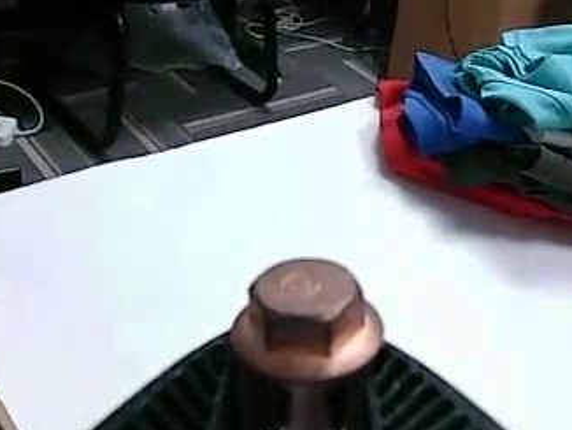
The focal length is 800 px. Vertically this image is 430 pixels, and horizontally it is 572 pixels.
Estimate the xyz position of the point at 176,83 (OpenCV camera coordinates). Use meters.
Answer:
(-0.238, -0.287, 1.741)

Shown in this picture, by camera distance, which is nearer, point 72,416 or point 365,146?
point 72,416

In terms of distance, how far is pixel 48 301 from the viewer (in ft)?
1.200

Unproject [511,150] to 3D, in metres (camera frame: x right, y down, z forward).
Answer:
(0.130, -0.037, 0.452)

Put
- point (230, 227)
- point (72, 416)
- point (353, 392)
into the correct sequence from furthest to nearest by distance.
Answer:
1. point (230, 227)
2. point (72, 416)
3. point (353, 392)

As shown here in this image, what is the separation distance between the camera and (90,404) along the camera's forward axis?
32.7 cm

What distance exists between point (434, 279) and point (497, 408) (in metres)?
0.080

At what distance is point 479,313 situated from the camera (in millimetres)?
393

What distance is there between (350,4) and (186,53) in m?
0.591

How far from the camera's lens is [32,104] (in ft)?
5.210

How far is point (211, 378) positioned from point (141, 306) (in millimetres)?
266

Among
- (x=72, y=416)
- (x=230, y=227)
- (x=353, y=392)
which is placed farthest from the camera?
(x=230, y=227)

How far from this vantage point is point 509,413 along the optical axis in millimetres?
347

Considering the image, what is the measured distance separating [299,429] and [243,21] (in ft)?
6.353

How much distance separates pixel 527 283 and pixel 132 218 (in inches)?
8.25

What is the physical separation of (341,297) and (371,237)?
32.4cm

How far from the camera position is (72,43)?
175.6 centimetres

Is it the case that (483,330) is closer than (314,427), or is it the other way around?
(314,427)

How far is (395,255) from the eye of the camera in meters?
0.419

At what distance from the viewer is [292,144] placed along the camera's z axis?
0.484 m

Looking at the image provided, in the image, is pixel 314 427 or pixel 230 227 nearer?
pixel 314 427

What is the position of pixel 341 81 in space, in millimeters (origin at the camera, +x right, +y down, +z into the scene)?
(130, -314, 1859)

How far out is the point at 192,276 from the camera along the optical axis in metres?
0.388
